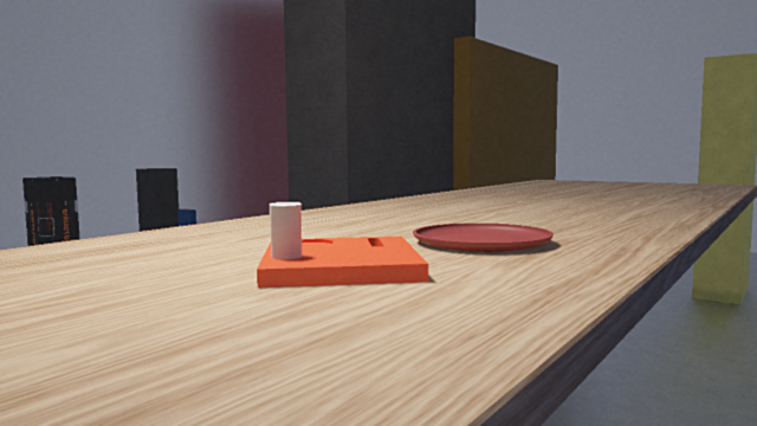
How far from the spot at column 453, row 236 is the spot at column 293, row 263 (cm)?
Around 25 centimetres.

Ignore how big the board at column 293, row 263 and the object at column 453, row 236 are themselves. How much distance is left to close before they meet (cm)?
Around 2 centimetres.

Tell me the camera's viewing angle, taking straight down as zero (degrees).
Around 84 degrees.

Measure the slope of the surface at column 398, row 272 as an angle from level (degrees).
Around 90 degrees.

